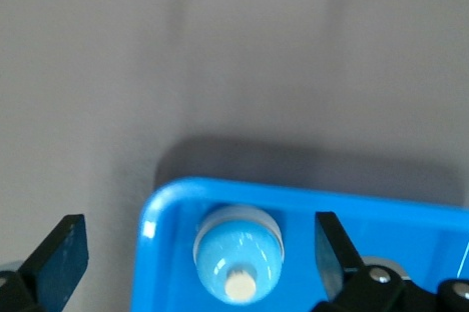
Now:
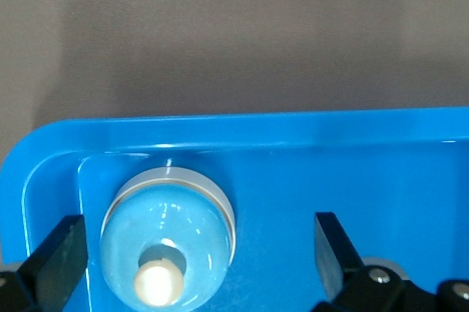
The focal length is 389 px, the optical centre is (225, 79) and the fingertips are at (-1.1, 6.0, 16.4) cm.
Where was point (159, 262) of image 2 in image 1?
[241, 273]
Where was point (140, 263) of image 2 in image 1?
[229, 273]
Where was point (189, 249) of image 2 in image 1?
[260, 266]
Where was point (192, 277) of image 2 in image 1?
[259, 283]
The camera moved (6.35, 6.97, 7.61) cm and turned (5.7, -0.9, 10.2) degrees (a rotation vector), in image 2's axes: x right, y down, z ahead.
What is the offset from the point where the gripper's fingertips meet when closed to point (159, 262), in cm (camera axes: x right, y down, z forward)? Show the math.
Match in image 1: (241, 273)
Lens distortion: small
Corrected for the turn = (241, 273) rotated by (-5.7, 0.9, -10.2) degrees = (288, 317)
Shift in x = 288 - 159 = 129 px
Pixels from centre = 288 - 225 = 63 px
Depth = (focal length × move right - pixels from centre × move ahead) / shift = (389 × 6.35 - 63 × 7.61) / 129 = (2470.15 - 479.43) / 129 = 1990.72 / 129 = 15.4 cm
Right of the camera = (x - centre x) × depth / focal length = (159 - 225) × 15.4 / 389 = -2.6 cm
Down from the camera = (y - centre y) × depth / focal length = (262 - 79) × 15.4 / 389 = 7.2 cm
Offset = (right, down, depth) - fingertips = (-2.6, 7.2, 15.4) - (-1.1, 6.0, 16.4) = (-1.5, 1.2, -1.0) cm
Between the fingers? maybe
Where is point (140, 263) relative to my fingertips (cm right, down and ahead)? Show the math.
Match in image 1: (229, 273)
Lens distortion: small
Corrected for the turn = (229, 273) rotated by (-5.7, 0.9, -10.2) degrees = (275, 319)
Shift in x = 275 - 140 = 135 px
Pixels from centre = 275 - 225 = 50 px
Depth = (focal length × move right - pixels from centre × move ahead) / shift = (389 × 6.35 - 50 × 7.61) / 135 = (2470.15 - 380.5) / 135 = 2089.65 / 135 = 15.5 cm
Right of the camera = (x - centre x) × depth / focal length = (140 - 225) × 15.5 / 389 = -3.4 cm
Down from the camera = (y - centre y) × depth / focal length = (263 - 79) × 15.5 / 389 = 7.3 cm
Offset = (right, down, depth) - fingertips = (-3.4, 7.3, 15.5) - (-1.1, 6.0, 16.4) = (-2.3, 1.3, -0.9) cm
Between the fingers? maybe
